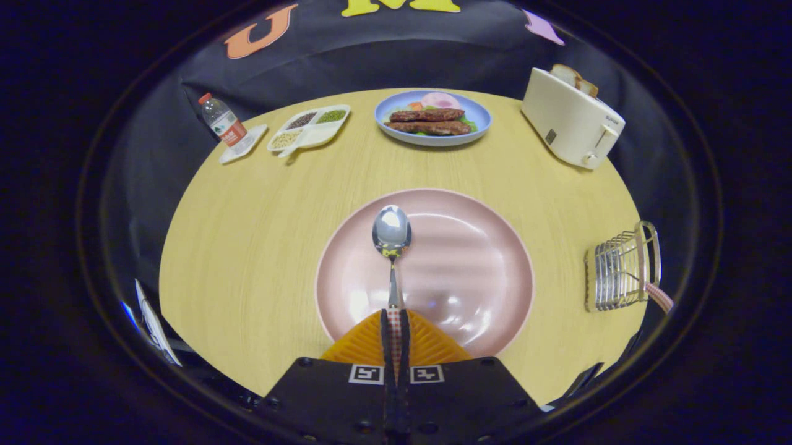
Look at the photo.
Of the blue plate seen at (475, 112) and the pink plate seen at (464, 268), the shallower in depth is the pink plate.
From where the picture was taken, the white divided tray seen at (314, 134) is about 29.4 cm away.
